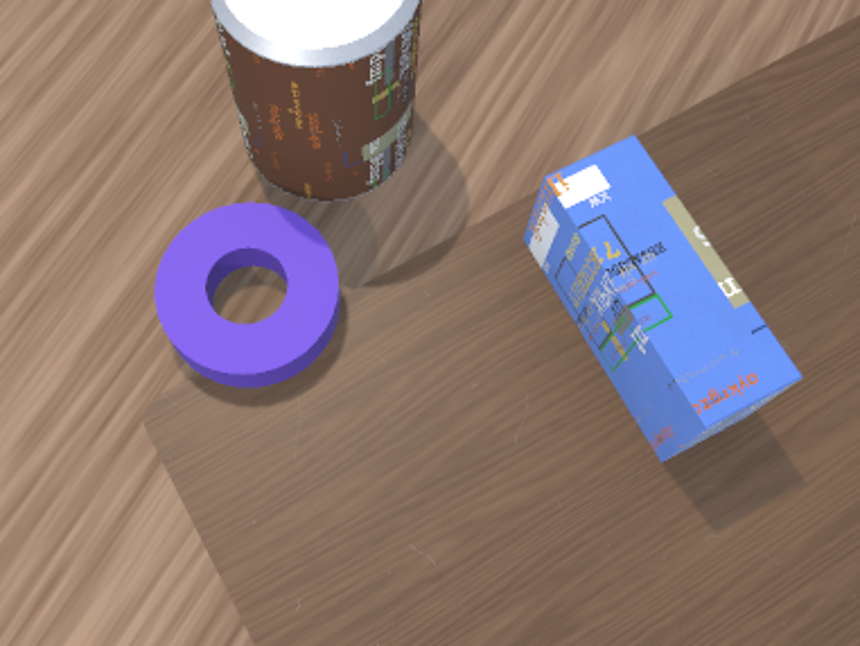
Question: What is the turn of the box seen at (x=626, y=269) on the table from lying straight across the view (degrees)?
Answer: 62 deg.

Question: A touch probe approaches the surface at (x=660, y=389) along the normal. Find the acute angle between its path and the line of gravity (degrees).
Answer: 90 deg.

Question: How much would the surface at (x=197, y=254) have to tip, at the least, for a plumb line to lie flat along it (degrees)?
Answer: 90 deg.

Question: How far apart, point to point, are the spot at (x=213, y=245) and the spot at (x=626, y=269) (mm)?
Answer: 159 mm.

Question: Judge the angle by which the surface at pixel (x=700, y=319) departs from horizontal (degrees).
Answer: 0 deg.

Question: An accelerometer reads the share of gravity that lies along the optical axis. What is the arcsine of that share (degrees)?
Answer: 71 deg.

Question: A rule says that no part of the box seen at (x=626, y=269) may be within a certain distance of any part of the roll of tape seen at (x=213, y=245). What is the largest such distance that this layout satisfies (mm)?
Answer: 80 mm.

